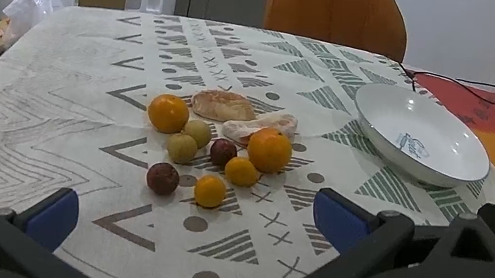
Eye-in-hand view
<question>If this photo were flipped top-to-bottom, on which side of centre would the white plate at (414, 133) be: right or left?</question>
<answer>Right.</answer>
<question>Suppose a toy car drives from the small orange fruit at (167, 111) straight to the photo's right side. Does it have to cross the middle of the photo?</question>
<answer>Yes.</answer>
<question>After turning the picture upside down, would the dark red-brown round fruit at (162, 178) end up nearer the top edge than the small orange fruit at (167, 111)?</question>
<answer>Yes.</answer>
